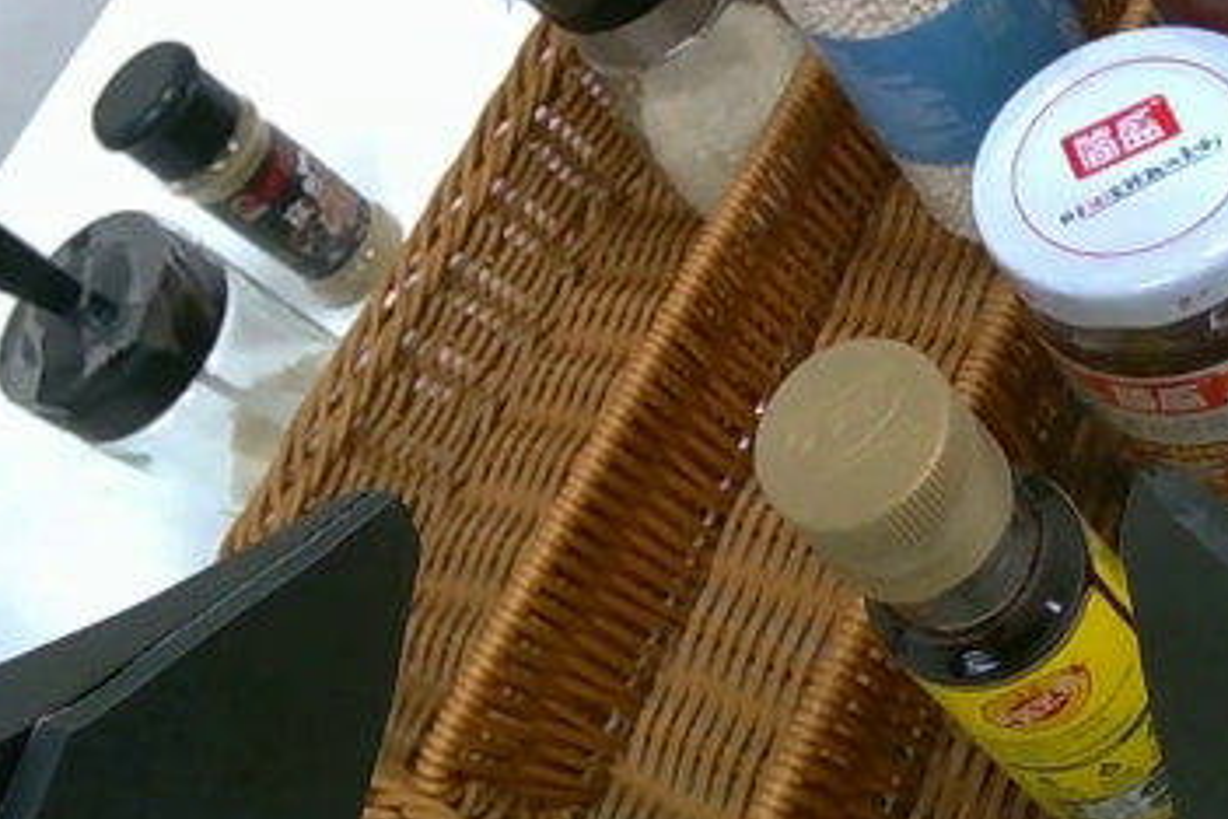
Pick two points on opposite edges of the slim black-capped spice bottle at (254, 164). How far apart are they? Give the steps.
Physical size ≈ 3.5 cm
Endpoints: (218, 217), (278, 132)
Size in the image = √((278 - 218)² + (217 - 132)²) = 104 px
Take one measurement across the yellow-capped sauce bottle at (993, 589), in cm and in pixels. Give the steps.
Physical size ≈ 3.5 cm
Endpoints: (911, 672), (1074, 508)
Size in the image = √((1074 - 911)² + (672 - 508)²) = 231 px
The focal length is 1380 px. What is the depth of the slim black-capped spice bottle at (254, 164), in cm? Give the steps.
Distance = focal length × physical size / size in the image = 1380 × 3.5 / 104 = 46.4 cm
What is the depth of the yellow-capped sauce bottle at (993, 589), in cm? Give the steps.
Distance = focal length × physical size / size in the image = 1380 × 3.5 / 231 = 20.9 cm
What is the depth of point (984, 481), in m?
0.183
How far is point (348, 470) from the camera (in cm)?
38.4
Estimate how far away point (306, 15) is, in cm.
61.2
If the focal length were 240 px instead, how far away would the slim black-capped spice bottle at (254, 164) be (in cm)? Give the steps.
Distance = focal length × physical size / size in the image = 240 × 3.5 / 104 = 8.1 cm
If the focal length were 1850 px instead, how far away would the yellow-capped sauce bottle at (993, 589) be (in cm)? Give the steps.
Distance = focal length × physical size / size in the image = 1850 × 3.5 / 231 = 28.0 cm
